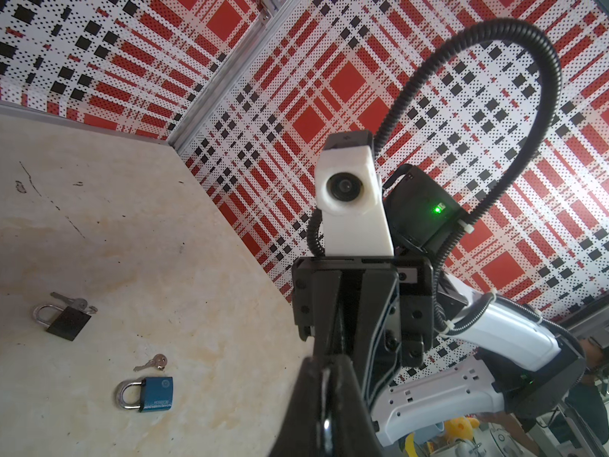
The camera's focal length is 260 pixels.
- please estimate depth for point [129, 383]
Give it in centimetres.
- Close to 34.4 centimeters.
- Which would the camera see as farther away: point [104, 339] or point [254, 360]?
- Point [254, 360], it's more distant.
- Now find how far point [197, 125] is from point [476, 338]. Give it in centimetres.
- ~83.1 centimeters
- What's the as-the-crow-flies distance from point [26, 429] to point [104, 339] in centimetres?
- roughly 9.9 centimeters
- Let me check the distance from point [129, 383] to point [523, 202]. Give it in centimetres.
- Looks like 80.3 centimeters.
